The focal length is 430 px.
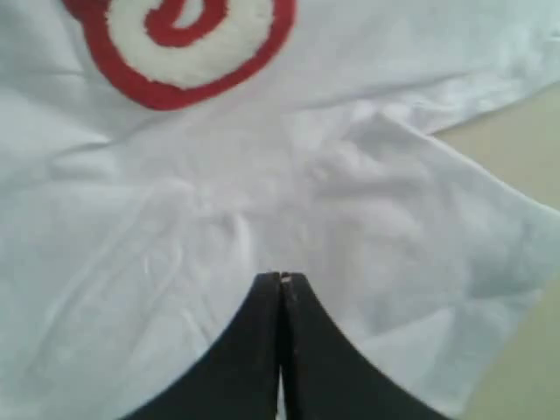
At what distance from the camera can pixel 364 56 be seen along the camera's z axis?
0.205 m

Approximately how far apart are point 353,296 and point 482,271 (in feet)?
0.209

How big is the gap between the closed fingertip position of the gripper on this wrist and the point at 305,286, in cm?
1.7

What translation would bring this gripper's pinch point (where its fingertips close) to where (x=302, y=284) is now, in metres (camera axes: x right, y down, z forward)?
(0.004, -0.008, -0.013)

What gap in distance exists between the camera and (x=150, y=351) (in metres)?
0.201

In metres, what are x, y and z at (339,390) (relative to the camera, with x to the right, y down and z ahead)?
(0.009, 0.030, 0.066)

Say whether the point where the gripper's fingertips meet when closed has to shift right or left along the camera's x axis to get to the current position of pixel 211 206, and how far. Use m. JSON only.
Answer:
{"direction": "left", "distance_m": 0.033}

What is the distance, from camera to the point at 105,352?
0.655ft

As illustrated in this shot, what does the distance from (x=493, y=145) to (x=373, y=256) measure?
79mm

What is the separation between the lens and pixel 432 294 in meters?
0.209

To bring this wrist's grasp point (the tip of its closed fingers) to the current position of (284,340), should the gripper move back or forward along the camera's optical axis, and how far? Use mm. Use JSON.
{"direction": "back", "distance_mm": 22}

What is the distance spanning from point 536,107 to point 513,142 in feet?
0.067

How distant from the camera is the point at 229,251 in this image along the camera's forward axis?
20.3 cm

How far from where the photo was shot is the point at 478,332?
0.211 meters

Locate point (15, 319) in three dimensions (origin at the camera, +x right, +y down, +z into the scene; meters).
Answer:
(-0.119, 0.058, 0.196)

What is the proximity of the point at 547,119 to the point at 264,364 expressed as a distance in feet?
0.658

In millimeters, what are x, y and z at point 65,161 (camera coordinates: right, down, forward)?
(-97, -13, 197)

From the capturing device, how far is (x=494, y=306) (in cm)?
21.1

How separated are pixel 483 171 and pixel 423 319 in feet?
0.253

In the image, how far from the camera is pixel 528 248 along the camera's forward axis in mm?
211

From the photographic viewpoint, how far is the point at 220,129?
20.2 centimetres

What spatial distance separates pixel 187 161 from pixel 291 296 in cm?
11.7
